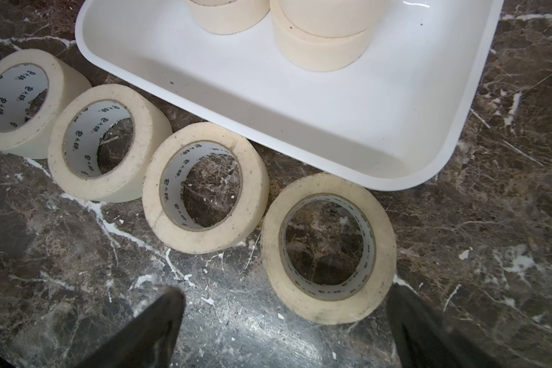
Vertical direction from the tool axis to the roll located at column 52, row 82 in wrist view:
up
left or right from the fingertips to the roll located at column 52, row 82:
left
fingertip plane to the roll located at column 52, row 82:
19 cm
